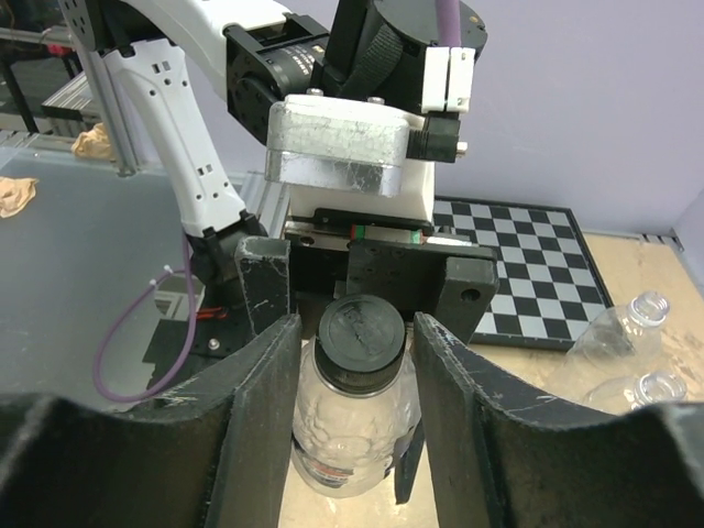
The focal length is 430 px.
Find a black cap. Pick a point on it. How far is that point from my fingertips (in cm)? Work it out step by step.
Where the fingertips would meet: pixel (356, 322), depth ≈ 14.9 cm
Black cap: pixel (360, 341), depth ≈ 14.4 cm
Ahead = object depth - fingertip depth = 14.4 - 14.9 = -0.5 cm
Right of the fingertips ≈ 0.1 cm
Down from the fingertips ≈ 0.6 cm
Straight-line distance = sqrt(ahead^2 + right^2 + down^2) = sqrt((-0.5)^2 + 0.1^2 + 0.6^2) = 0.8 cm
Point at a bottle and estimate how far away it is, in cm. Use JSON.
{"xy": [619, 345], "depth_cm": 42.9}
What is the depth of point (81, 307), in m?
0.572
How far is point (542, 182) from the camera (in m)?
0.780
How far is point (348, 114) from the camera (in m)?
0.124
